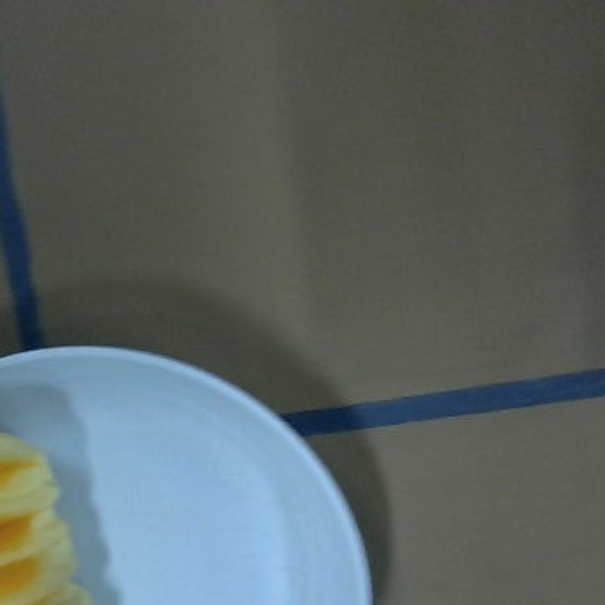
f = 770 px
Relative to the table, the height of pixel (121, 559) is 0.0 inches.
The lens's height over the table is 10.7 inches.
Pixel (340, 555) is 0.7 inches above the table.
